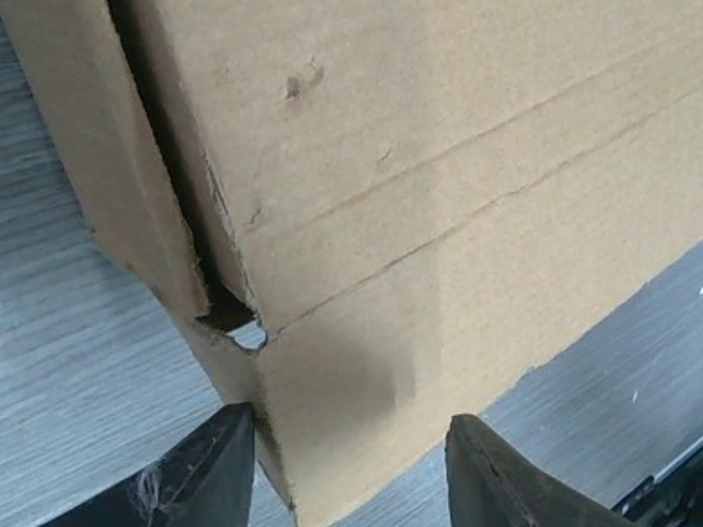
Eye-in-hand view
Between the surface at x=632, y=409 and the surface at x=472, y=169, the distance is 350 mm.
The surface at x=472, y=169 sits 146 mm from the camera.
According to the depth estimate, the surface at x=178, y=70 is 101 mm from the camera.
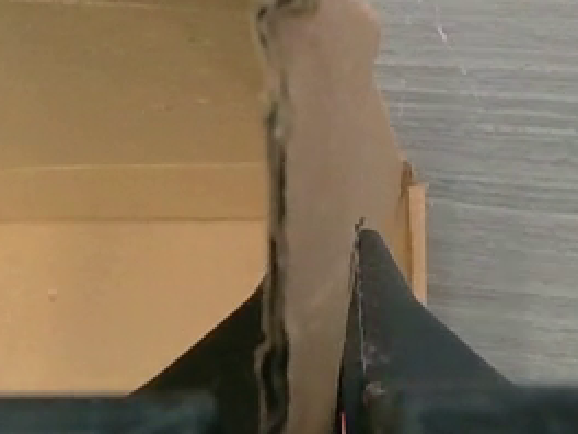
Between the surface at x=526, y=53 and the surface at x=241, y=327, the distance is 268 mm.
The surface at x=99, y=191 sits 287 mm from the camera.
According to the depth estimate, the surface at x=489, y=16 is 341 mm from the camera.
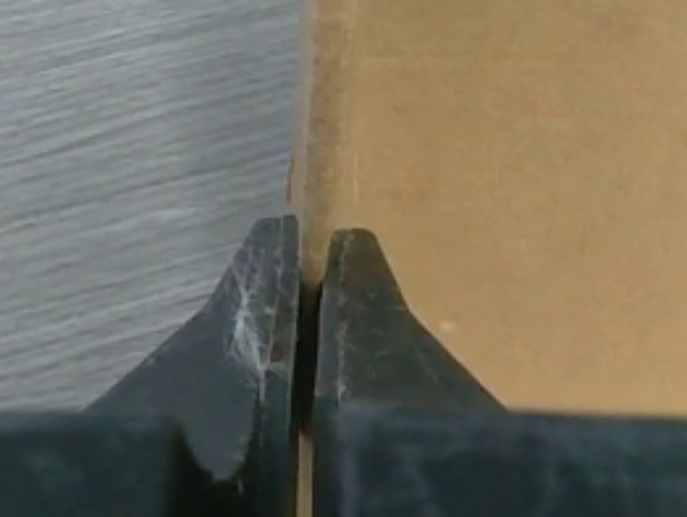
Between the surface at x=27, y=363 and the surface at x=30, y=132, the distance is 59 mm.
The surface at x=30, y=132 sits 251 mm from the camera.
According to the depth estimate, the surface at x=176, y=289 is 240 mm from the camera.
